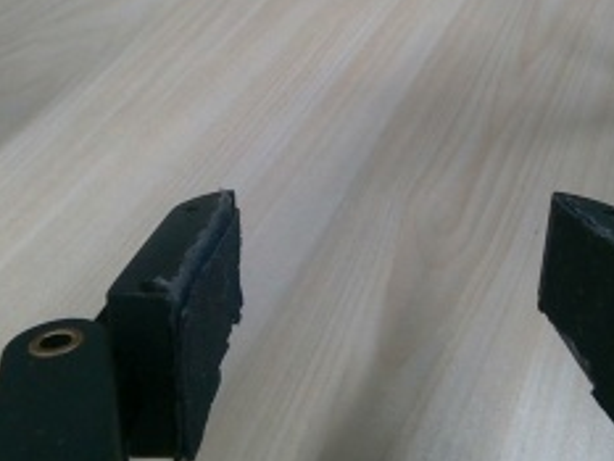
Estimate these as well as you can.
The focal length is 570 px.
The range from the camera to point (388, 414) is 0.154 m.
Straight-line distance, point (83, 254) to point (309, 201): 0.073 m.
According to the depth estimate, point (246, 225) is 0.189 m from the camera.
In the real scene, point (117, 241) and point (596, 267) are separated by 0.143 m, point to point.
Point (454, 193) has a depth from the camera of 0.200 m.
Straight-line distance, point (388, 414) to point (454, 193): 0.083 m.
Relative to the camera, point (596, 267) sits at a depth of 0.084 m.
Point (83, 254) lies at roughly 0.180 m from the camera.
